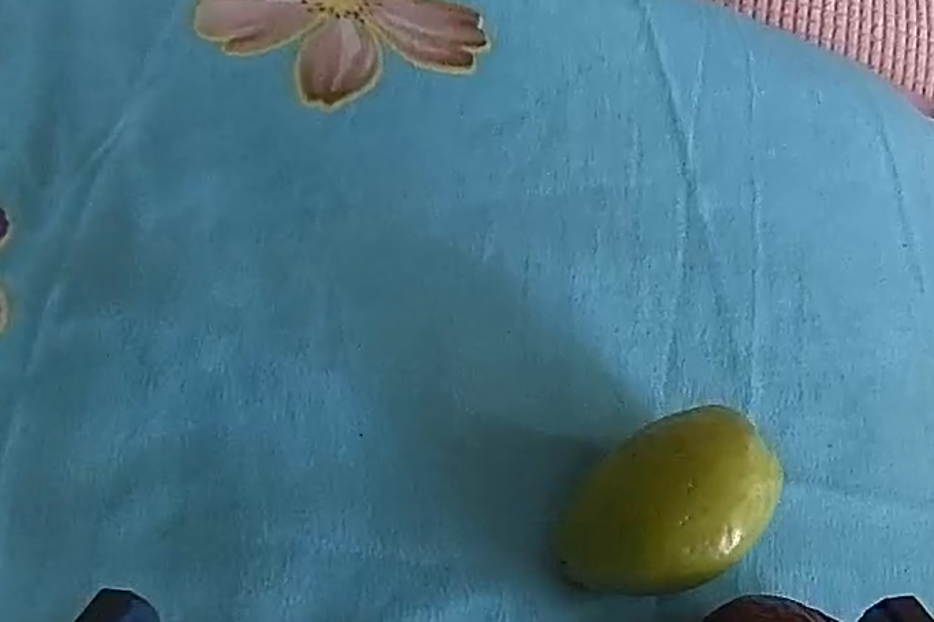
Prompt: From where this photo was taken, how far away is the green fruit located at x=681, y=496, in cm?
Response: 17.0 centimetres

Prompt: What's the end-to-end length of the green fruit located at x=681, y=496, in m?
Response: 0.052 metres

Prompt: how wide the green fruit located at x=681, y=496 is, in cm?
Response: 3.5 centimetres

